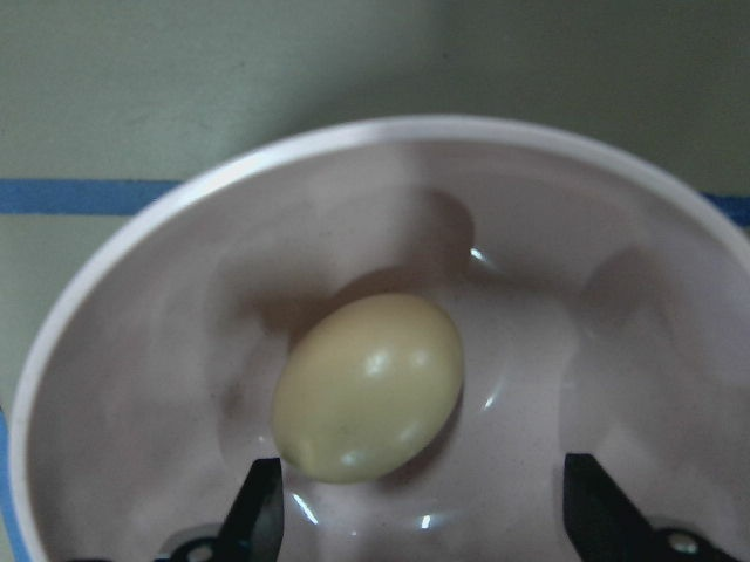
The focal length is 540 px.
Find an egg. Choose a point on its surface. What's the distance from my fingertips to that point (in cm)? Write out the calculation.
Where the fingertips would meet: pixel (420, 477), depth ≈ 16.0 cm
Egg: pixel (368, 386), depth ≈ 13.0 cm
Forward = object depth − fingertip depth = 13.0 − 16.0 = -3.0 cm
Right of the fingertips ≈ -1.5 cm
Down from the fingertips ≈ -3.3 cm
Distance = √(forward² + right² + down²) = √((-3.0)² + (-1.5)² + (-3.3)²) = 4.7 cm
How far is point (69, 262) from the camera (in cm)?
15.6
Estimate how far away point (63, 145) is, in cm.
14.5
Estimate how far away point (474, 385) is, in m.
0.165
